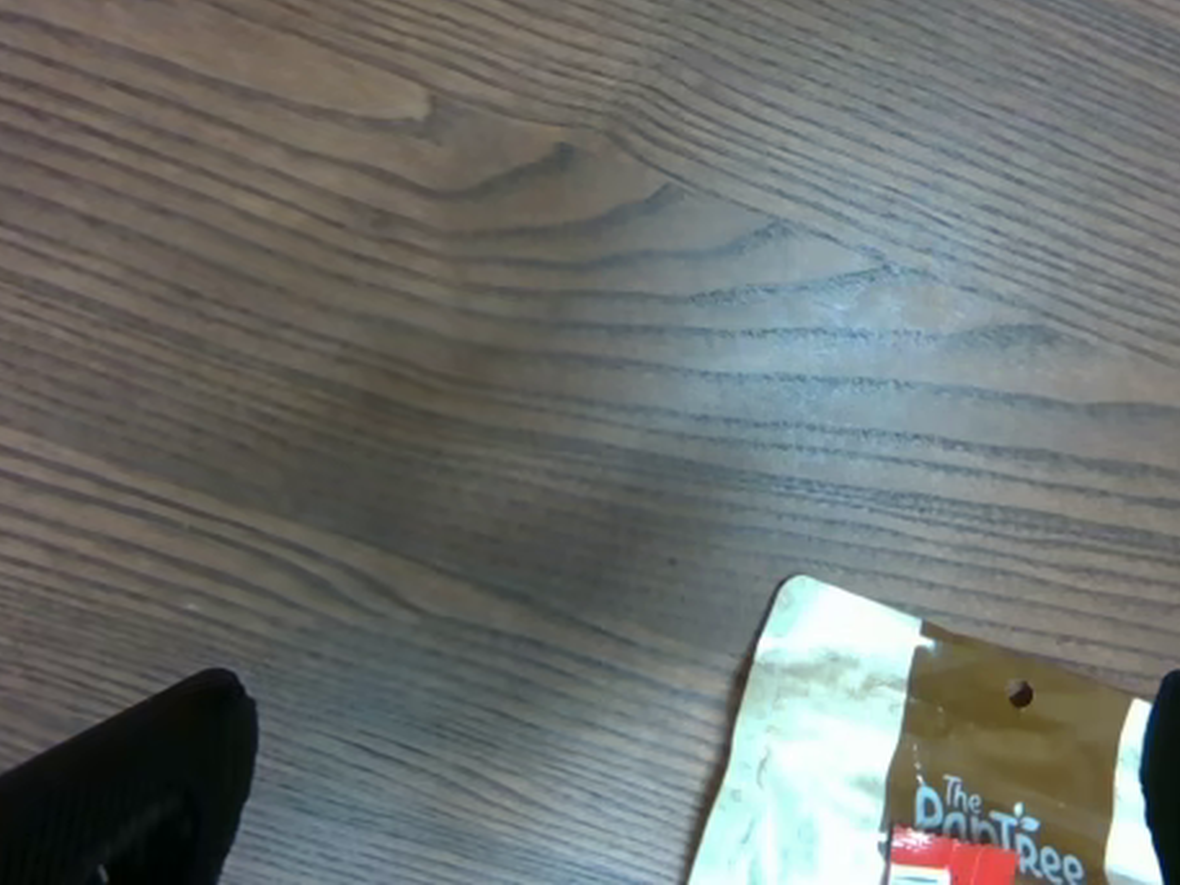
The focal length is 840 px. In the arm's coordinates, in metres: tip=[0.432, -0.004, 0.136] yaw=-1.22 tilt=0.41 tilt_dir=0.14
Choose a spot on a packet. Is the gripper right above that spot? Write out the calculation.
Packet: at (917, 731)
Spot straight below the gripper: (638, 512)
Error right in the image ≈ 0.079 m
Error up in the image ≈ -0.061 m
Image right, in the arm's axes = (cos(yaw), sin(yaw)) = (cos(-1.22), sin(-1.22)) = (0.344, -0.939)
Image up, in the arm's axes = (-sin(yaw), cos(yaw)) = (0.939, 0.344)
Move = error right × image right + error up × image up = 0.079 × (0.344, -0.939) + (-0.061) × (0.939, 0.344) = (-0.030, -0.095) m
New position = tip + move = (0.432, -0.004) + (-0.030, -0.095) = (0.402, -0.099) m
Length of the move = √((-0.030)² + (-0.095)²) = 0.100 m
Lined up (within 0.02 m)? 0.100 ≥ 0.02, so no
